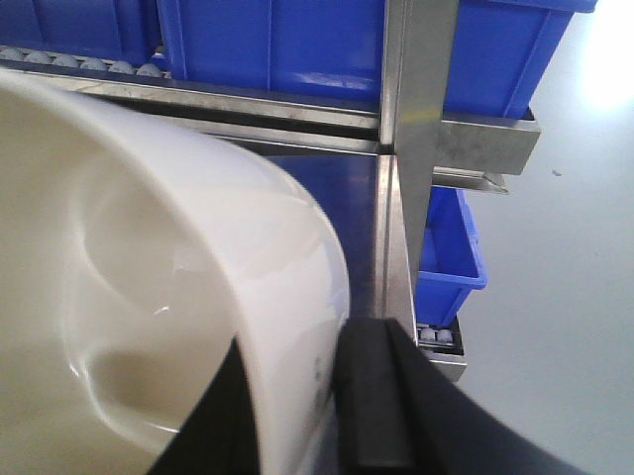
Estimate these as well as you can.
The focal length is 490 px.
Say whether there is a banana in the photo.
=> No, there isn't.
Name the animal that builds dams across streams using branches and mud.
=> The beaver builds dams across streams using branches and mud.
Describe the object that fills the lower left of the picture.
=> It is a smooth, rounded cream-coloured object with a thick white edge, seen very close up.
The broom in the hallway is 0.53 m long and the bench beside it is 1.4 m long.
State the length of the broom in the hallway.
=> 0.53 m
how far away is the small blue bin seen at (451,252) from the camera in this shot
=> From the look of it, the small blue bin seen at (451,252) is 106.7 cm from the camera.
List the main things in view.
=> Rounded cream object, blurry dark gripper part, blue bins, metal rack, grey surface
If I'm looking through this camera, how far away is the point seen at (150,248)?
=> From the lens, the point seen at (150,248) is about 16.0 cm away.
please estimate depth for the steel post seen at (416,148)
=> The steel post seen at (416,148) has a depth from the camera of 53.1 cm.
